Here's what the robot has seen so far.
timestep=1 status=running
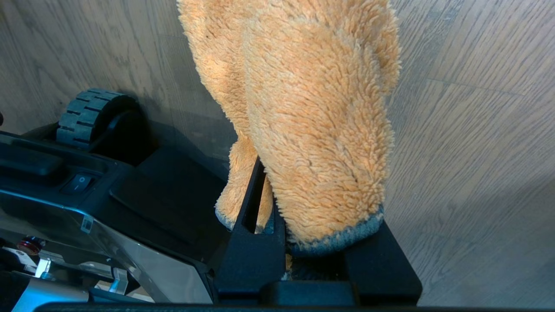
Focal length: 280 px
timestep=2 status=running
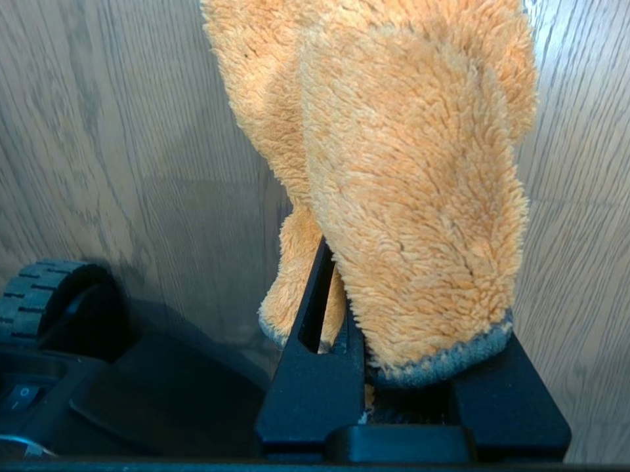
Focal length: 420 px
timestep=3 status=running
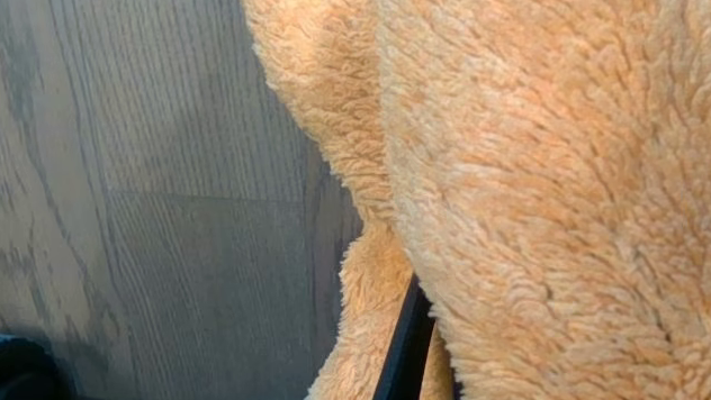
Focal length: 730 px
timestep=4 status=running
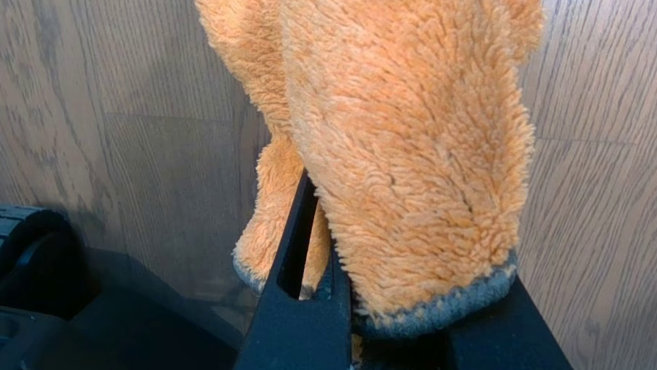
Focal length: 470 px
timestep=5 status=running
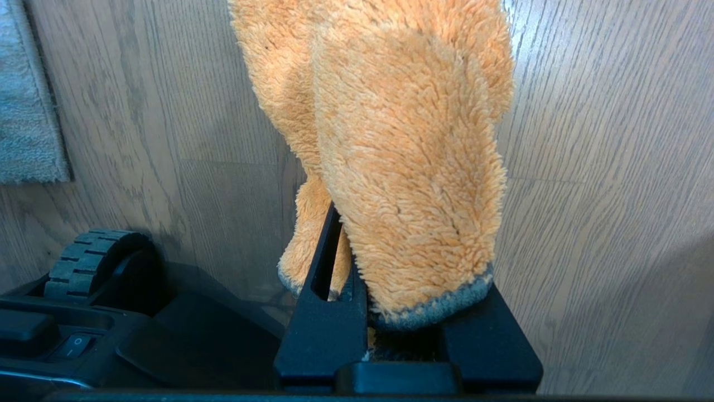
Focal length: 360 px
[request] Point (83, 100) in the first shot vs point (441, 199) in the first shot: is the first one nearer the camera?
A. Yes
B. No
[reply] A.
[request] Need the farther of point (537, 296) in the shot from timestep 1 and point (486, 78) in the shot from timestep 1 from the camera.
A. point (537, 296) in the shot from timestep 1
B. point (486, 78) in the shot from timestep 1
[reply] A.
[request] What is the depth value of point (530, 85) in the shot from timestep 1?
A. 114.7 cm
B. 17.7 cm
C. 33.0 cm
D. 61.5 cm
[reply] C.
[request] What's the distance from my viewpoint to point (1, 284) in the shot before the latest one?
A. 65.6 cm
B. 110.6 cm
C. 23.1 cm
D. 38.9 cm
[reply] D.
